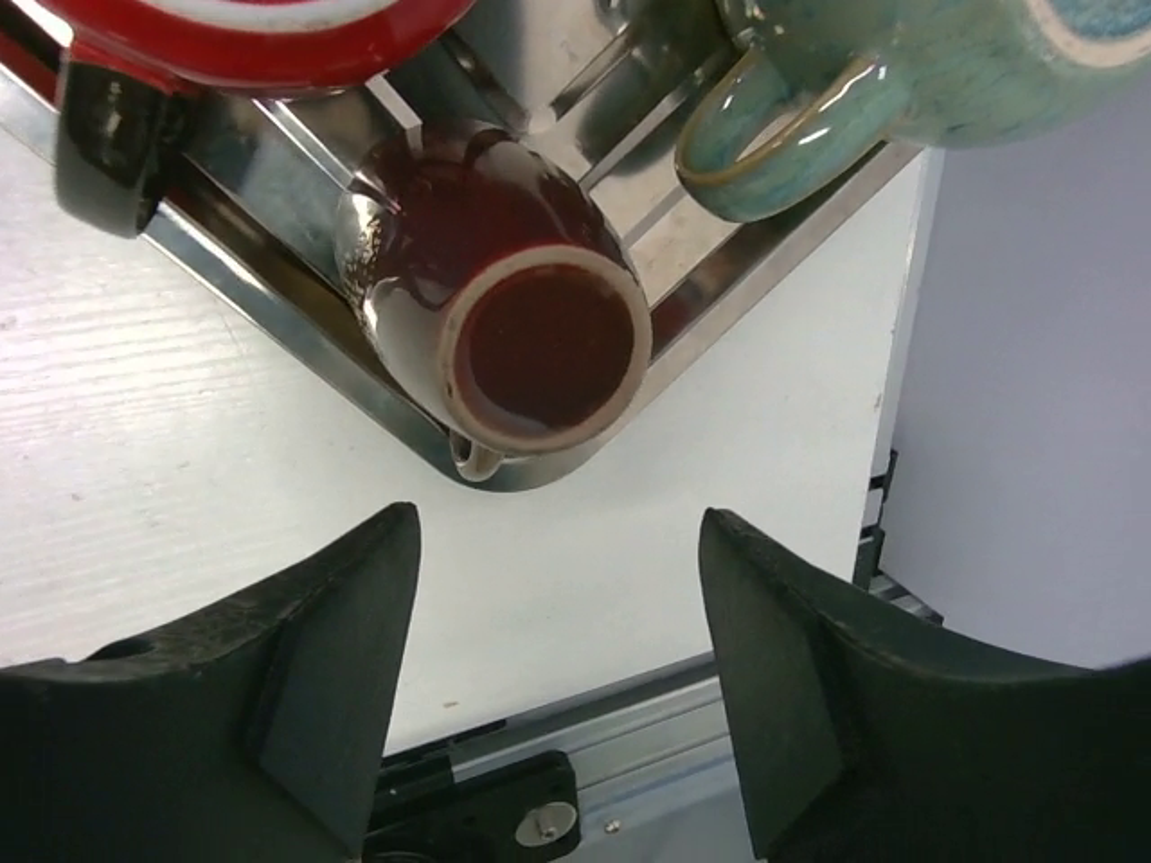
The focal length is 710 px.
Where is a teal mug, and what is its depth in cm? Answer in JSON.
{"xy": [837, 76], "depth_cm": 15.4}
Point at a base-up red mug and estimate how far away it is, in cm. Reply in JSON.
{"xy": [141, 58], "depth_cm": 9.8}
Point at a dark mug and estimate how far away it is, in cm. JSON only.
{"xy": [493, 292], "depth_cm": 12.1}
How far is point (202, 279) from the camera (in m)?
0.18
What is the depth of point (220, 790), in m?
0.06
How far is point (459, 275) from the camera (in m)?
0.12
